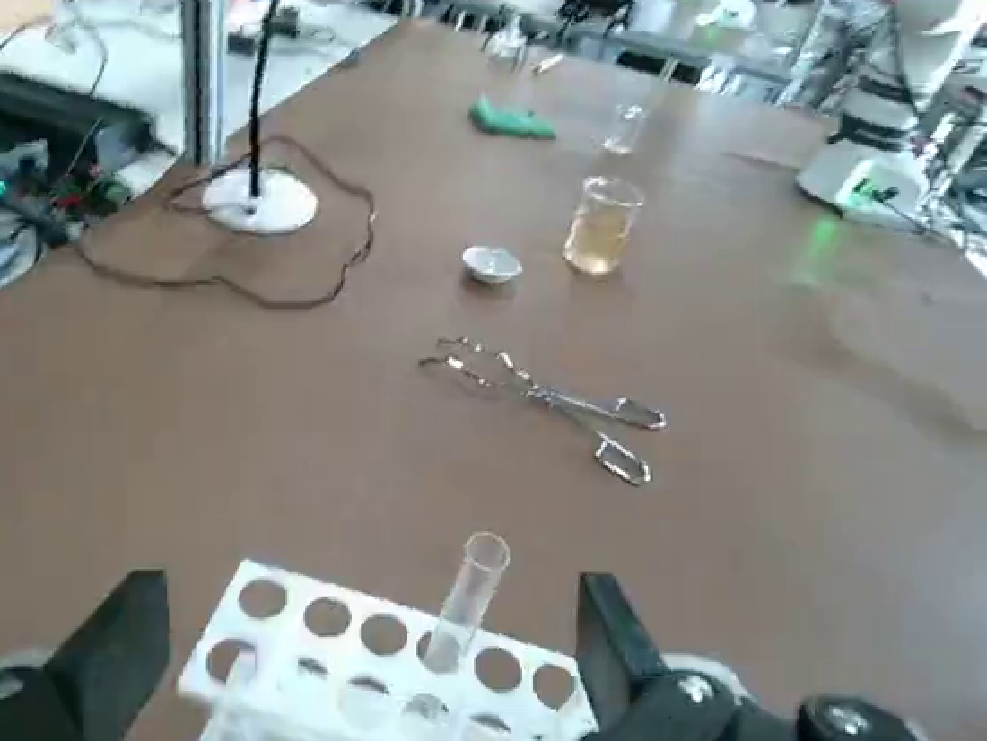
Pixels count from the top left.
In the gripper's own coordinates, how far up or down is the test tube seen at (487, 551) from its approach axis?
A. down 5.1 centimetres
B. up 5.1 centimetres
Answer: A
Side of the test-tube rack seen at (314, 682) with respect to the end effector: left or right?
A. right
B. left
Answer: B
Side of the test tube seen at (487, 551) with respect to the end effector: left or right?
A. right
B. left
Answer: A
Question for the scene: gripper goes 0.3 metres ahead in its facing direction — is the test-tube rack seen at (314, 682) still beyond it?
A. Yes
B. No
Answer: B
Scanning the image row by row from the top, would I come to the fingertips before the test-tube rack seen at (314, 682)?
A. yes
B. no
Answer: A
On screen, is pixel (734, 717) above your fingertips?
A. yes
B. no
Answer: B
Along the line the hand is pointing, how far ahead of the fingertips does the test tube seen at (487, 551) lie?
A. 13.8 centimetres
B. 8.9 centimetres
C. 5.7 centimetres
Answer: A
